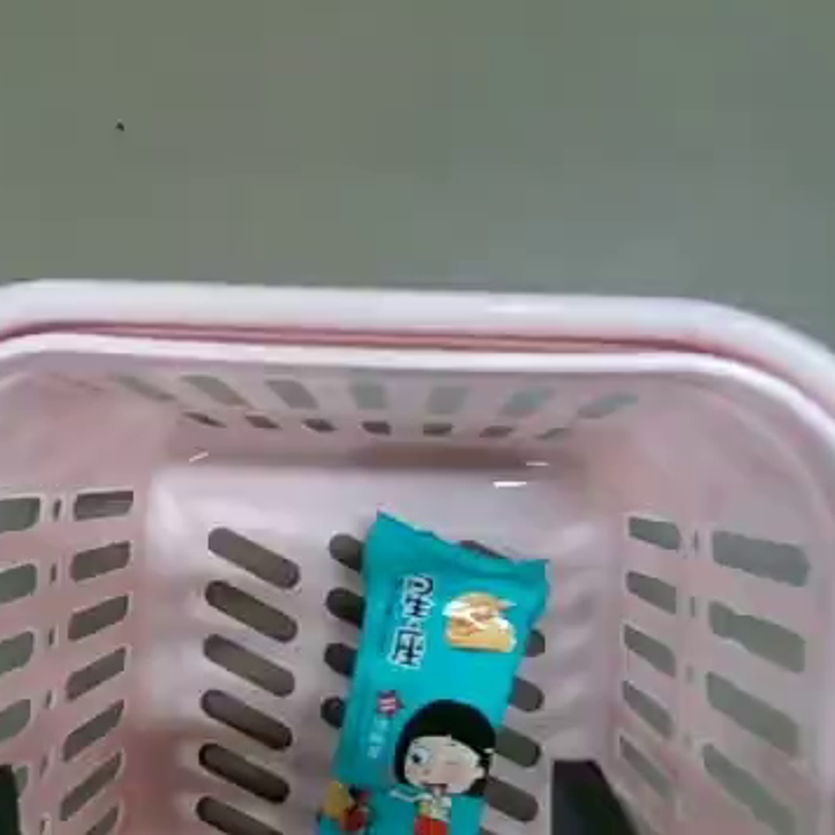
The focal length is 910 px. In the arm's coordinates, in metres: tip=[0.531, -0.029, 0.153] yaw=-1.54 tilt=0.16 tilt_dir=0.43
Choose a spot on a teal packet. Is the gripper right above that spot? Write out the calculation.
Teal packet: at (450, 611)
Spot straight below the gripper: (346, 626)
Error right in the picture ≈ 0.032 m
Error up in the picture ≈ 0.010 m
Picture right, in the arm's axes = (cos(yaw), sin(yaw)) = (cos(-1.54), sin(-1.54)) = (0.031, -1.000)
Picture up, in the arm's axes = (-sin(yaw), cos(yaw)) = (1.000, 0.031)
Move = error right × picture right + error up × picture up = 0.032 × (0.031, -1.000) + 0.010 × (1.000, 0.031) = (0.011, -0.032) m
New position = tip + move = (0.531, -0.029) + (0.011, -0.032) = (0.542, -0.061) m
Distance to move = √(0.011² + (-0.032)²) = 0.034 m
Lined up (within 0.02 m)? 0.034 ≥ 0.02, so no
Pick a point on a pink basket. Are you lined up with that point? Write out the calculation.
Pink basket: at (87, 504)
Spot straight below the gripper: (346, 626)
Error right in the picture ≈ -0.069 m
Error up in the picture ≈ 0.043 m
Picture right, in the arm's axes = (cos(yaw), sin(yaw)) = (cos(-1.54), sin(-1.54)) = (0.031, -1.000)
Picture up, in the arm's axes = (-sin(yaw), cos(yaw)) = (1.000, 0.031)
Move = error right × picture right + error up × picture up = -0.069 × (0.031, -1.000) + 0.043 × (1.000, 0.031) = (0.041, 0.070) m
New position = tip + move = (0.531, -0.029) + (0.041, 0.070) = (0.572, 0.041) m
Distance to move = √(0.041² + 0.070²) = 0.081 m
Lined up (within 0.02 m)? 0.081 ≥ 0.02, so no
